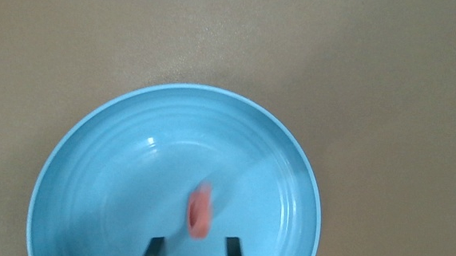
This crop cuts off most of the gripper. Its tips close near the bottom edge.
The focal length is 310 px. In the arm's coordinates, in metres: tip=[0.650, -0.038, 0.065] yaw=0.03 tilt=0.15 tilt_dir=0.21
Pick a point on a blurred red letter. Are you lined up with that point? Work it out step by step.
Blurred red letter: pixel (199, 213)
Going straight down, the gripper lands at: (187, 213)
Offset right in the image ≈ 0.008 m
Offset up in the image ≈ 0.000 m
Image right, in the arm's axes = (cos(yaw), sin(yaw)) = (cos(0.03), sin(0.03)) = (1.000, 0.030)
Image up, in the arm's axes = (-sin(yaw), cos(yaw)) = (-0.030, 1.000)
Move = offset right × image right + offset up × image up = 0.008 × (1.000, 0.030) + 0.000 × (-0.030, 1.000) = (0.008, 0.000) m
Target = tip + move = (0.650, -0.038) + (0.008, 0.000) = (0.658, -0.038) m
Distance to move = √(0.008² + 0.000²) = 0.008 m
Lined up (within 0.02 m)? 0.008 < 0.02, so yes
